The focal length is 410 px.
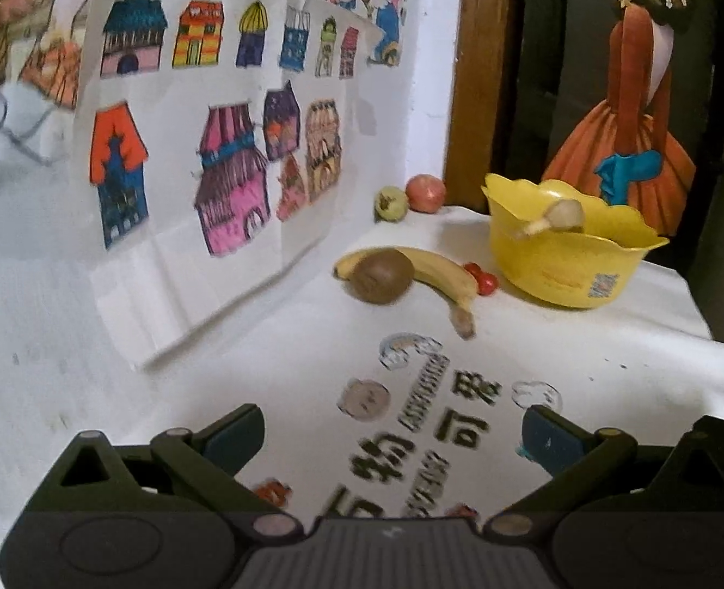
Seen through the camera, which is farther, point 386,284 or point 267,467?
point 386,284

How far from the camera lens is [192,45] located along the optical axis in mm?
207

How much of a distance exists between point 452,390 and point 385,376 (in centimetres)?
5.2

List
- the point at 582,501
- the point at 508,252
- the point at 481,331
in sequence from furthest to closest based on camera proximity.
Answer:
the point at 508,252
the point at 481,331
the point at 582,501

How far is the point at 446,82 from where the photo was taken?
0.604 m

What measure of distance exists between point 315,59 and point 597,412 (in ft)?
1.317

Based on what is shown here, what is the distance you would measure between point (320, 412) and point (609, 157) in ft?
3.187

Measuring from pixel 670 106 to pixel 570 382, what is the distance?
1.012 metres

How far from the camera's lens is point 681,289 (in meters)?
0.465

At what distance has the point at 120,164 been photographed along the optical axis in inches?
7.68

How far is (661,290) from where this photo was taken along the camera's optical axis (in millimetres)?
458

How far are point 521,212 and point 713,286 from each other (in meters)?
1.275

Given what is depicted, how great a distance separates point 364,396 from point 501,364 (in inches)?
4.77

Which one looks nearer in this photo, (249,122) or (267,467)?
(267,467)

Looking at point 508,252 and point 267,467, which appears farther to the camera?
point 508,252

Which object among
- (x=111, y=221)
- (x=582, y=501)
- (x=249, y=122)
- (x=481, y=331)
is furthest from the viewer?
(x=481, y=331)

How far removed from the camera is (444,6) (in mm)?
541

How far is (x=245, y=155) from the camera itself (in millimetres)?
291

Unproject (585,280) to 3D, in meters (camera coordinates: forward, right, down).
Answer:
(0.349, 0.216, -0.015)

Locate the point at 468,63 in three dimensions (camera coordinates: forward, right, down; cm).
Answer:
(57.1, 16.7, -38.3)

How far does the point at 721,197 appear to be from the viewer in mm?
1083

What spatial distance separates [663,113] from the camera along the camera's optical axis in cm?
78.4

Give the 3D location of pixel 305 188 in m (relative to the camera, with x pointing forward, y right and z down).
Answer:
(0.375, -0.055, -0.101)
